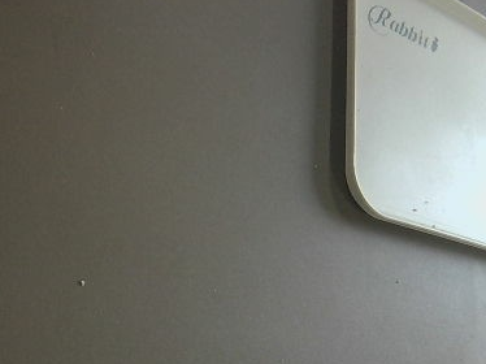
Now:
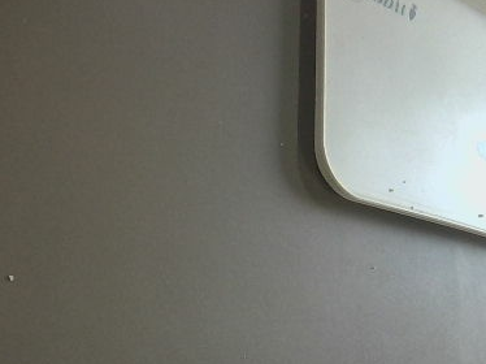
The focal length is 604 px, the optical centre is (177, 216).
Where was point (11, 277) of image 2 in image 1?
[82, 282]
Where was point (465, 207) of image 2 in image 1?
[483, 227]
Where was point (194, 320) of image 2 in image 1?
[237, 325]
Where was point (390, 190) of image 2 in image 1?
[413, 210]
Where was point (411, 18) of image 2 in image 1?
[433, 50]
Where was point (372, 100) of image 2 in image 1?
[397, 126]
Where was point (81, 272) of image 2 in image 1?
[140, 279]
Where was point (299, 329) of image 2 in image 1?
[331, 336]
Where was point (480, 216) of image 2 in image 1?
out of view
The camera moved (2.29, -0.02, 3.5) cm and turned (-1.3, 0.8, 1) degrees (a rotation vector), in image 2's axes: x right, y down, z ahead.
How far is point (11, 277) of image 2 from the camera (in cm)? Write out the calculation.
Match in image 1: (82, 282)
Lens distortion: small
Corrected for the turn = (82, 282) rotated by (1.3, -0.8, -1) degrees = (75, 270)
Parallax in x = 75 - 11 = 64 px
Pixels from centre = 75 - 177 = -102 px
Depth = (focal length * move right - pixels from centre * move ahead) / parallax = (604 * 2.29 - (-102) * 3.5) / 64 = (1383.16 - (-357)) / 64 = 1740.16 / 64 = 27.2 cm
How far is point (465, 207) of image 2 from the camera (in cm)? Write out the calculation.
Match in image 1: (483, 227)
Lens distortion: small
Corrected for the turn = (483, 227) rotated by (1.3, -0.8, -1) degrees = (472, 208)
Parallax in x = 472 - 465 = 7 px, too small to triangulate
Estimated depth ≈ 47.8 cm
